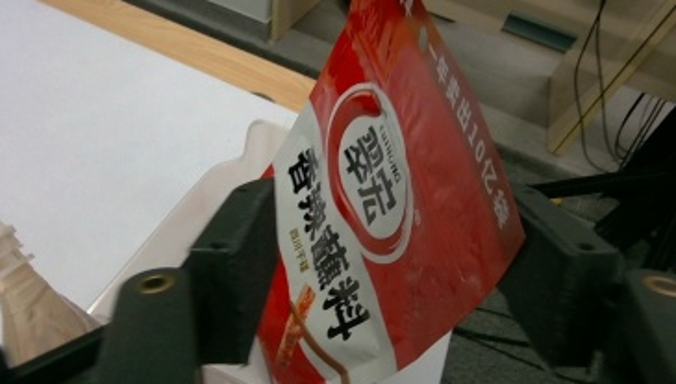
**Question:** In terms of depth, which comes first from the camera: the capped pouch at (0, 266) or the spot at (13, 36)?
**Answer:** The capped pouch at (0, 266).

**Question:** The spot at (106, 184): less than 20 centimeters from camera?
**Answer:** No.

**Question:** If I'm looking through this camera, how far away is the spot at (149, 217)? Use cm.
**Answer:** 30.7 centimeters.

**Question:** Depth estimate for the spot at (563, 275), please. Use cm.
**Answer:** 6.9 centimeters.

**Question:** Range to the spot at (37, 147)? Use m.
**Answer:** 0.330 meters.

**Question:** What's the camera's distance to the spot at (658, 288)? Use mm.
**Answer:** 62 millimeters.

